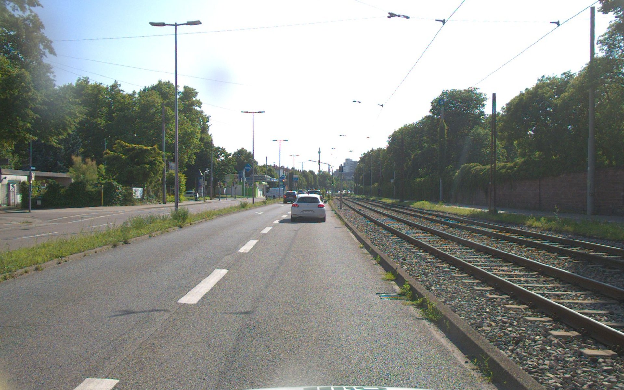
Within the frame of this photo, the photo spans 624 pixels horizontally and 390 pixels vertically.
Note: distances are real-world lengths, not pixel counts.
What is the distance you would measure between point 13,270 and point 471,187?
147 feet

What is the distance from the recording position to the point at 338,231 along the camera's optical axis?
789 inches

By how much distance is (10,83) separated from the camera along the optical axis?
2692 cm

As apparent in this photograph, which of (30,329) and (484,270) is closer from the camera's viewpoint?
(30,329)

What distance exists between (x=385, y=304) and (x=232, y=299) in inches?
84.8

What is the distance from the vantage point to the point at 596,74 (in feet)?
83.1

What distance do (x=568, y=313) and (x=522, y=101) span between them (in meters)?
29.4

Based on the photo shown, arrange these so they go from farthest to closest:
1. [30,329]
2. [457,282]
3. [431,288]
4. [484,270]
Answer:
[484,270] → [457,282] → [431,288] → [30,329]

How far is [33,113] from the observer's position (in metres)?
29.3

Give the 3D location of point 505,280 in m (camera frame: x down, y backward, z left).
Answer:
(1.41, -8.73, -3.13)

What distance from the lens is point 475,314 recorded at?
6.40 m

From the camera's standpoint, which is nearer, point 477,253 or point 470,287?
point 470,287

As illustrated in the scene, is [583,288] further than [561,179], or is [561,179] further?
[561,179]

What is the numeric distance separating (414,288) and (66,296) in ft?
16.7

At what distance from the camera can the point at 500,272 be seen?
9.77 metres

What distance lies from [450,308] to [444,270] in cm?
356

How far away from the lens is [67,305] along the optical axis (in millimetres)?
6919

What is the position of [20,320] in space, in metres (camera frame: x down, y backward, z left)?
(1.42, -6.06, 3.43)

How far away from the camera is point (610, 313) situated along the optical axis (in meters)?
6.42

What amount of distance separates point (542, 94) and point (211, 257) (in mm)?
26643

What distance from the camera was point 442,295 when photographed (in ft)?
24.6

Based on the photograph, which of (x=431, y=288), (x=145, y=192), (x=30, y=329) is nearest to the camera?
(x=30, y=329)

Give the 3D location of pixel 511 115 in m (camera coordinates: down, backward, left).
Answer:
(-4.64, -33.50, -12.37)
